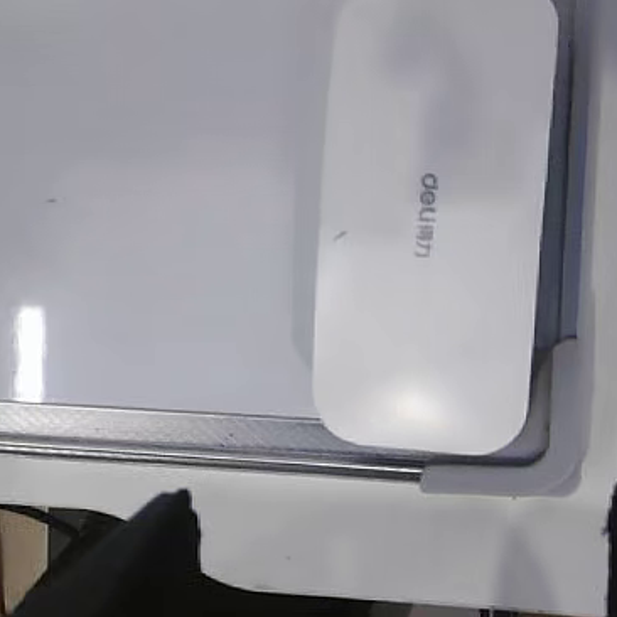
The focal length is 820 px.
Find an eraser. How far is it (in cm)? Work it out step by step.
Pixel: (435, 221)
Edges: (320, 210), (542, 227)
Apparent span = sqrt((542 - 320)^2 + (227 - 210)^2) = 223 px
Physical span ≈ 6.0 cm
Distance from the camera = focal length * physical span / apparent span = 820 * 6.0 / 223 = 22.1 cm
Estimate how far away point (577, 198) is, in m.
0.24
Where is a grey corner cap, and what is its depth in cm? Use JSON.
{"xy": [538, 471], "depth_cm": 24.4}
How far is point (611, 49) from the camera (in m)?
0.25
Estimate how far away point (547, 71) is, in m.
0.22
